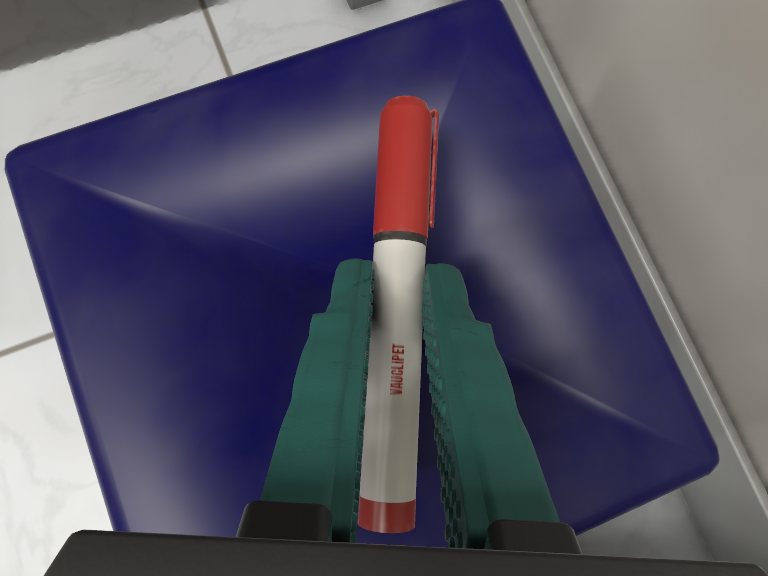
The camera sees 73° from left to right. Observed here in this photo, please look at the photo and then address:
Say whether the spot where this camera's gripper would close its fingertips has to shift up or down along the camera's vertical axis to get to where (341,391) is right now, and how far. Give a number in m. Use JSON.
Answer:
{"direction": "down", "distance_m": 0.021}

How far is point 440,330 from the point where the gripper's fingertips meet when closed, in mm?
44

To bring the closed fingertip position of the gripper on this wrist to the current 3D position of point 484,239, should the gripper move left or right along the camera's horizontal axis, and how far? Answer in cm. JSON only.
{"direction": "right", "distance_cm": 3.8}

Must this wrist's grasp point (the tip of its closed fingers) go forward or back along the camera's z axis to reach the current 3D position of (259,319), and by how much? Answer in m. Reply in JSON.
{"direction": "forward", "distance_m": 0.038}

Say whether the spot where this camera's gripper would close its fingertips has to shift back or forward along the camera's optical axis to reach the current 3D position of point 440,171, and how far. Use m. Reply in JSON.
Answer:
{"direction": "forward", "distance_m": 0.052}

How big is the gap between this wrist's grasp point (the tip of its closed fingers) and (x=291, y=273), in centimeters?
5.9

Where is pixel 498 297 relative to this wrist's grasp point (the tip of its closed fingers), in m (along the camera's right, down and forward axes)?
(0.042, 0.005, 0.044)

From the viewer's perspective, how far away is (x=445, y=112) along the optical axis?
0.739ft

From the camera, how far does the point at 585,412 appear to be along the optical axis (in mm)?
205

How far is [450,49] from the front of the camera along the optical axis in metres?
0.231

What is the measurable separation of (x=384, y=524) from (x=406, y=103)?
0.129 meters

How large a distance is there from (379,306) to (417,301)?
0.039 ft

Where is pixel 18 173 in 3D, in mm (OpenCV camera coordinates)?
(-150, -47, 212)

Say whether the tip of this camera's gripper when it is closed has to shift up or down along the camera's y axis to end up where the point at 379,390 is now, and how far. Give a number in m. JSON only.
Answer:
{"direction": "down", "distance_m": 0.032}

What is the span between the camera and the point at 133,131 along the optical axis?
217mm

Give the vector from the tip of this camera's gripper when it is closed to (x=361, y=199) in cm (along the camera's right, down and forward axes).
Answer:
(-1.4, -3.6, 4.8)

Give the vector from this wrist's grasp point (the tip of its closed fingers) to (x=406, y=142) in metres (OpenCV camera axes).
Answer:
(0.003, -0.046, -0.003)

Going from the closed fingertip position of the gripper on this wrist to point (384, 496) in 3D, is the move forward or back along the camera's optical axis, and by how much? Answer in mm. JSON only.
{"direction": "back", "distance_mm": 20}

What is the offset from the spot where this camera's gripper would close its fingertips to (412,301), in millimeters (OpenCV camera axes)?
(4, 5, -9)

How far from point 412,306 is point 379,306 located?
1.0 centimetres
